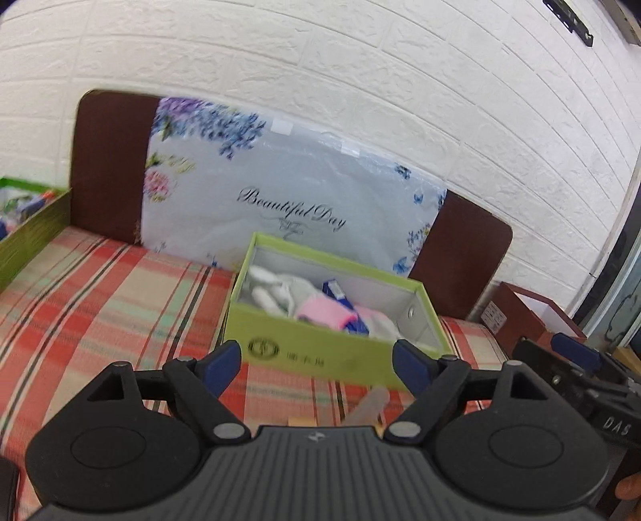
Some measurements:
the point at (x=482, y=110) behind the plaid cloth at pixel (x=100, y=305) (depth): 0.10 m
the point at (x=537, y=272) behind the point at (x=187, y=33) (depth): 0.31 m
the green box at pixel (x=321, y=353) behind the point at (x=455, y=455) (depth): 0.28 m
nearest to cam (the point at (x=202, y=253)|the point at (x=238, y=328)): the point at (x=238, y=328)
